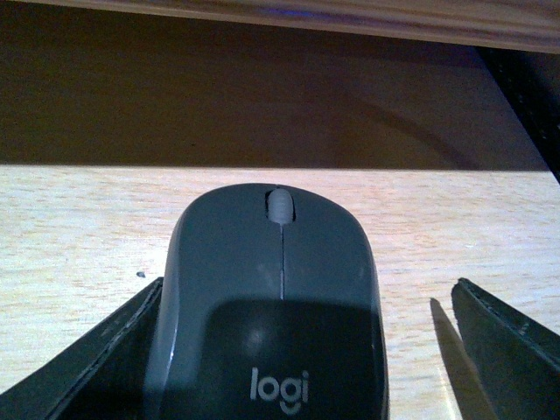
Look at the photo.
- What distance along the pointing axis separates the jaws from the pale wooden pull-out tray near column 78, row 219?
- About 2.1 cm.
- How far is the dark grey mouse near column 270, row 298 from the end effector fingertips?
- About 2.3 cm.
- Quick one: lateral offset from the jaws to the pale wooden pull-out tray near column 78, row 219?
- 7.4 cm left.
